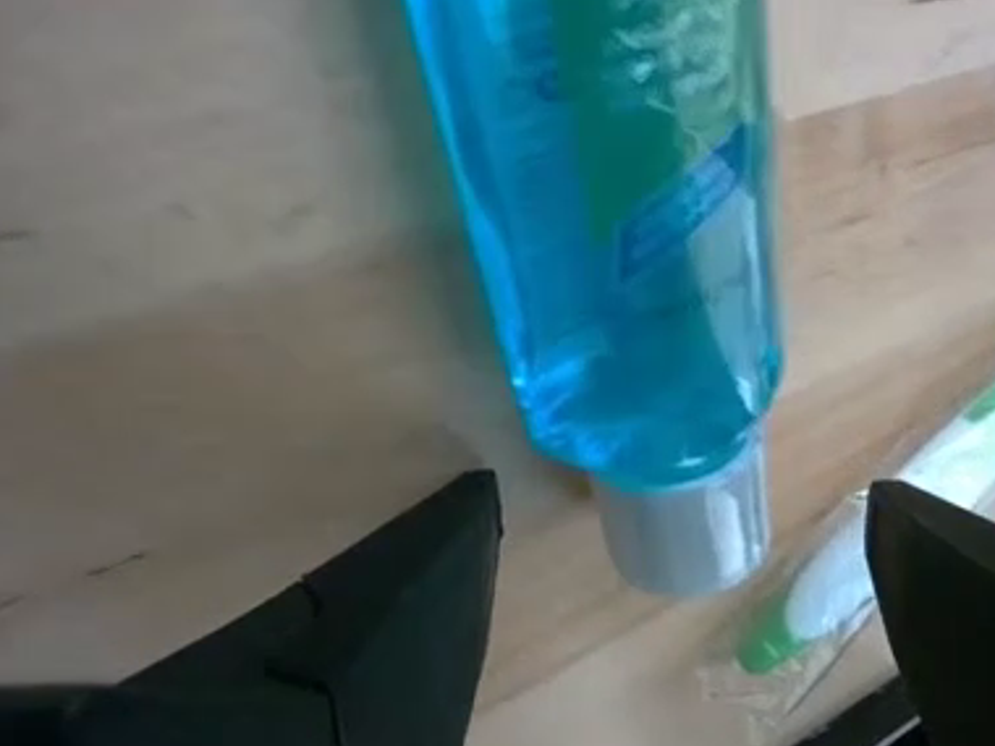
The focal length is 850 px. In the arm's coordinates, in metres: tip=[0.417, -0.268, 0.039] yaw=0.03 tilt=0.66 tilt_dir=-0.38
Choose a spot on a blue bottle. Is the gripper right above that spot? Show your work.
Blue bottle: at (614, 134)
Going straight down, the gripper lands at: (685, 512)
Offset right in the image ≈ -0.011 m
Offset up in the image ≈ 0.051 m
Image right, in the arm's axes = (cos(yaw), sin(yaw)) = (cos(0.03), sin(0.03)) = (1.000, 0.030)
Image up, in the arm's axes = (-sin(yaw), cos(yaw)) = (-0.030, 1.000)
Move = offset right × image right + offset up × image up = -0.011 × (1.000, 0.030) + 0.051 × (-0.030, 1.000) = (-0.013, 0.051) m
Goal = tip + move = (0.417, -0.268) + (-0.013, 0.051) = (0.404, -0.217) m
Distance to move = √((-0.013)² + 0.051²) = 0.053 m
Lined up (within 0.02 m)? 0.053 ≥ 0.02, so no
